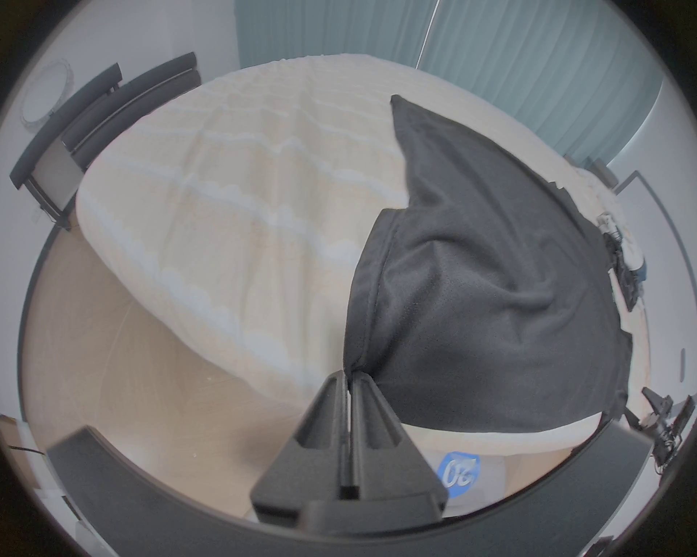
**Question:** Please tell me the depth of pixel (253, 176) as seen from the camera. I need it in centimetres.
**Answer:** 13.6 centimetres.

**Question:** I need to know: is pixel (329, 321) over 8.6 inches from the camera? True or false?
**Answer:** False.

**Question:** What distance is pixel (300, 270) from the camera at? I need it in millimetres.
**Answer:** 111 millimetres.

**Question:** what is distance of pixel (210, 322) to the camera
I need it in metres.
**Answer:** 0.098 metres.

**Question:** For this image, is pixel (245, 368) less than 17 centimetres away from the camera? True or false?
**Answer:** True.

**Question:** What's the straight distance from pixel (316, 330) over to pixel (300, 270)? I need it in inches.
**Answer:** 1.5 inches.

